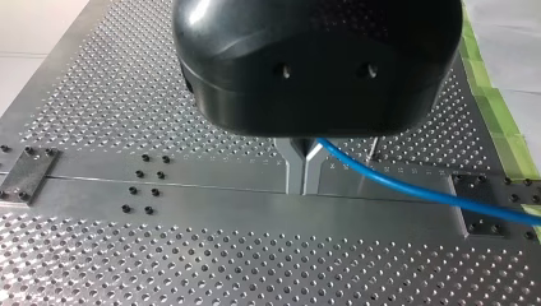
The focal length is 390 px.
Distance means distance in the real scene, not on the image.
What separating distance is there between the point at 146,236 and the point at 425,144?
432mm

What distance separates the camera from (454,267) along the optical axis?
1.555ft

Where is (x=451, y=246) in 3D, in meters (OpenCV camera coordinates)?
(0.222, 0.103, 0.491)

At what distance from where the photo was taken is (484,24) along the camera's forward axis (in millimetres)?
853

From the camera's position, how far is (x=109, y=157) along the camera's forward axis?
57.4 centimetres

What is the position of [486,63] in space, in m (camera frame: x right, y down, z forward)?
(0.410, -0.198, 0.754)

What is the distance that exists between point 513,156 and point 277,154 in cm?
36.1

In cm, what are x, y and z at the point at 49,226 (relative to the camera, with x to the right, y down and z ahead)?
(-28.8, 7.8, 49.7)

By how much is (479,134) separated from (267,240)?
15.36 inches

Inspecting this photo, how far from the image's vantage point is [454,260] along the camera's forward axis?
1.572ft

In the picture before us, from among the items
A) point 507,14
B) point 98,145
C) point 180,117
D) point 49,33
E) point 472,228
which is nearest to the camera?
point 472,228

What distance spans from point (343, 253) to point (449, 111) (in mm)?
339

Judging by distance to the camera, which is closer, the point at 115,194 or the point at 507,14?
the point at 115,194

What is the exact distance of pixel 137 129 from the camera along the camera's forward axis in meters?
0.61

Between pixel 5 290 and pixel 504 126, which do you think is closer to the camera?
pixel 5 290

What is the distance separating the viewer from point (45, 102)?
649 mm

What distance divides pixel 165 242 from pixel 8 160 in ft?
0.94

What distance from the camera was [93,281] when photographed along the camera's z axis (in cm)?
45.1

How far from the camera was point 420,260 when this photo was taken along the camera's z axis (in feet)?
1.57

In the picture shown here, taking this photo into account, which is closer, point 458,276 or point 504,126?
point 458,276

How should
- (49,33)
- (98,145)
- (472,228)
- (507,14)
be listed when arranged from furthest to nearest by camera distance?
(49,33) > (507,14) > (98,145) > (472,228)

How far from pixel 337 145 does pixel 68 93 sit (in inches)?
18.27

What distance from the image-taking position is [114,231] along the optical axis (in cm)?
49.5
